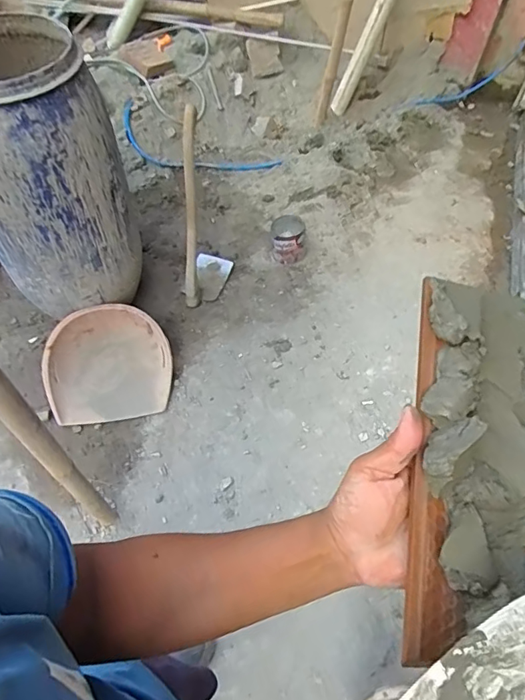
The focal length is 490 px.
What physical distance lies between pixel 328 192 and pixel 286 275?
1.667ft

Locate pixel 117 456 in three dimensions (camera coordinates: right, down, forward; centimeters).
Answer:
(-50.0, 36.9, 169.3)

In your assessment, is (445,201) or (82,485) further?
(445,201)

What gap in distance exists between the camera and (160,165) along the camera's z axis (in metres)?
2.612

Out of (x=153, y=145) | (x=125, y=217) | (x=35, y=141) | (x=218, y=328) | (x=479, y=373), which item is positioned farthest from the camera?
(x=153, y=145)

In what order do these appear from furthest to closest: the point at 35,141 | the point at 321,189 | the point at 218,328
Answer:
1. the point at 321,189
2. the point at 218,328
3. the point at 35,141

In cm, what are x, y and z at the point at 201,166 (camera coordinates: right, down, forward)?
(-32.8, -98.5, 262.8)

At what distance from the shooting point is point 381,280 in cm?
205.2

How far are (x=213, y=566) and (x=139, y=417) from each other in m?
1.437

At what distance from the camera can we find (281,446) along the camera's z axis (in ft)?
5.463

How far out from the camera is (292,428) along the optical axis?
66.77 inches

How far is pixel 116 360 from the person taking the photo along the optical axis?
1.830 meters

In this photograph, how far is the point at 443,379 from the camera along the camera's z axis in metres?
0.334

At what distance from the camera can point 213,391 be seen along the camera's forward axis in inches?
71.50

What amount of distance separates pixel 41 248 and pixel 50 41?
65.0 cm

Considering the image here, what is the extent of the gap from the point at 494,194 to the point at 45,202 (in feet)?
6.976

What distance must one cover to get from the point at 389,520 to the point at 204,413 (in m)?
1.460

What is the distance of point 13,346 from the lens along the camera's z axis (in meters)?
2.054

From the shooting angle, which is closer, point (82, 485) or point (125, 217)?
point (82, 485)

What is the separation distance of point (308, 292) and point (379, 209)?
645mm

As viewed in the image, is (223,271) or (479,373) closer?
(479,373)

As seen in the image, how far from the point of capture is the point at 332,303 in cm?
200.4

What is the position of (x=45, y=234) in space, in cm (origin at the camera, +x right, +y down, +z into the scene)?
(-69.0, -36.5, 155.1)
